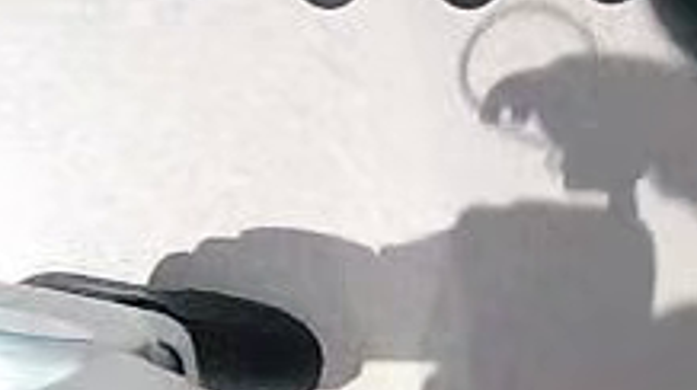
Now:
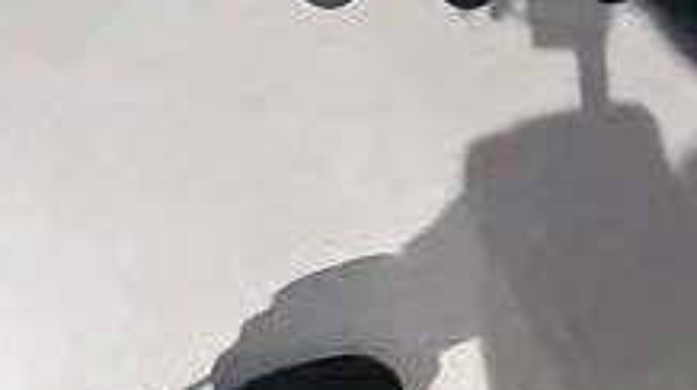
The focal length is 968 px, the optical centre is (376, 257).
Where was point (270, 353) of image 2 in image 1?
[213, 275]
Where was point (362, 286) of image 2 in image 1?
[329, 252]
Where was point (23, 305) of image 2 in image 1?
out of view
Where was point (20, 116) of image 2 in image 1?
out of view
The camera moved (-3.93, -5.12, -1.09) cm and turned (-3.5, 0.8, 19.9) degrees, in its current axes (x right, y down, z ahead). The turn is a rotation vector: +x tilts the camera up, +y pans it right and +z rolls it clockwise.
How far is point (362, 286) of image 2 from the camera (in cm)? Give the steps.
Match in image 1: (329, 252)
Lens distortion: small
Without the rotation = (329, 252) rotated by (3.5, -0.8, -19.9) degrees = (307, 213)
Parallax in y = 213 - 286 = -73 px
Pixels from centre = 213 - 257 = -44 px
Depth = (focal length × move down - pixels from centre × move ahead) / parallax = (968 × (-5.12) - (-44) × (-1.09)) / (-73) = (-4956.16 - 47.96) / (-73) = -5004.12 / (-73) = 68.5 cm
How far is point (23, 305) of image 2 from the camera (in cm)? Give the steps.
Match in image 1: out of view, so can't triangulate
Estimated depth ≈ 62.9 cm
